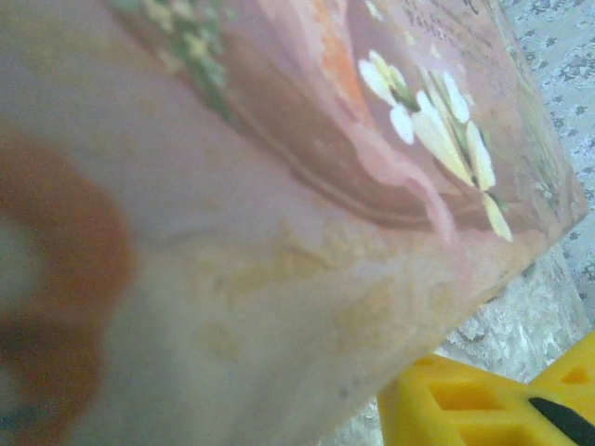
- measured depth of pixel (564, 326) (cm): 39.4
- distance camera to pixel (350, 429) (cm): 13.7
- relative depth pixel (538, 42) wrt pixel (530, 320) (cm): 24.2
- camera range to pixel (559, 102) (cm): 54.9
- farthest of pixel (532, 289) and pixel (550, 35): pixel (550, 35)
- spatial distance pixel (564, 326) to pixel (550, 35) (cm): 44.1
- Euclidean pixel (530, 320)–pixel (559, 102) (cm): 40.1
